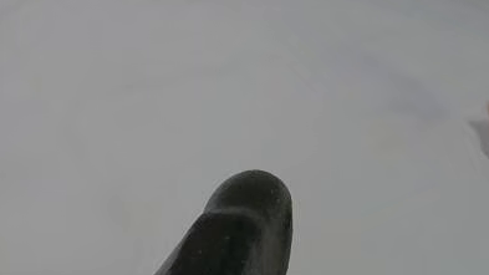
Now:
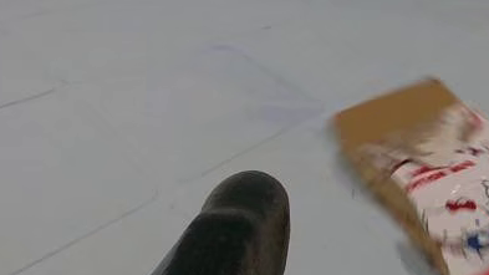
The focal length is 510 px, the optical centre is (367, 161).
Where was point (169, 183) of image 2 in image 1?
[363, 160]
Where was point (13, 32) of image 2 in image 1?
[191, 17]
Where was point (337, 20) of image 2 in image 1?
[447, 41]
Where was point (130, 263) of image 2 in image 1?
[356, 216]
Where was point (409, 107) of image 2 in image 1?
out of view
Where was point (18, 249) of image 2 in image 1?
hidden
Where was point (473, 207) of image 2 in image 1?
out of view
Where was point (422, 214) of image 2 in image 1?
out of view
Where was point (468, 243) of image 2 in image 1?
out of view
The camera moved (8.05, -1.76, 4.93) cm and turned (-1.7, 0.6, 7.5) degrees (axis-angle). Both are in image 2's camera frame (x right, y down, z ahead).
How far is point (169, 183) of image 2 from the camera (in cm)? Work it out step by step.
Same point in image 1: (363, 160)
Lens distortion: small
Corrected for the turn = (363, 160) rotated by (1.7, -0.6, -7.5) degrees = (357, 146)
Parallax in x = 357 - 169 = 188 px
Pixels from centre = 357 - 367 = -10 px
Depth = (focal length * move right - pixels from centre * move ahead) / parallax = (510 * 8.05 - (-10) * 4.93) / 188 = (4105.5 - (-49.3)) / 188 = 4154.8 / 188 = 22.1 cm
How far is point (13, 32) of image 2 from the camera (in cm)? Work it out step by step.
Same point in image 1: (191, 17)
Lens distortion: too large to triangulate
Estimated depth ≈ 33.0 cm
